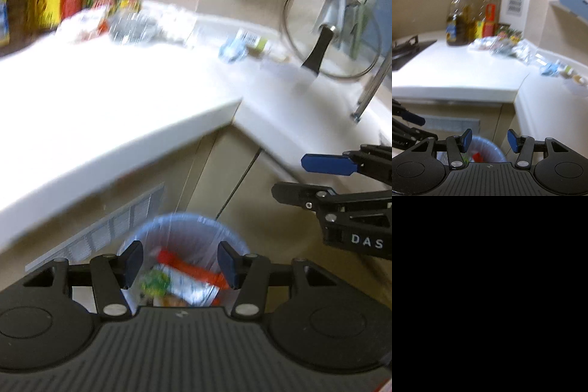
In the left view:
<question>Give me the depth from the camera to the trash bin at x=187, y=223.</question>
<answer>About 17.1 in.</answer>
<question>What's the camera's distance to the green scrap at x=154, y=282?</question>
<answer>About 16.8 in.</answer>
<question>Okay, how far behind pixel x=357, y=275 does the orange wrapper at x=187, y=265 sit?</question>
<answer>About 9.2 in.</answer>
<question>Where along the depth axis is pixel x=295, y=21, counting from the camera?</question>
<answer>About 21.6 in.</answer>
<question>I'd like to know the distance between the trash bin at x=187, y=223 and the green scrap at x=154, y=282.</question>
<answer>About 5.4 in.</answer>
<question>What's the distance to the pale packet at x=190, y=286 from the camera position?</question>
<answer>About 17.0 in.</answer>
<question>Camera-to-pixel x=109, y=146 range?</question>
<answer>About 6.3 in.</answer>
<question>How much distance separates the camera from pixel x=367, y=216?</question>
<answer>About 4.1 in.</answer>
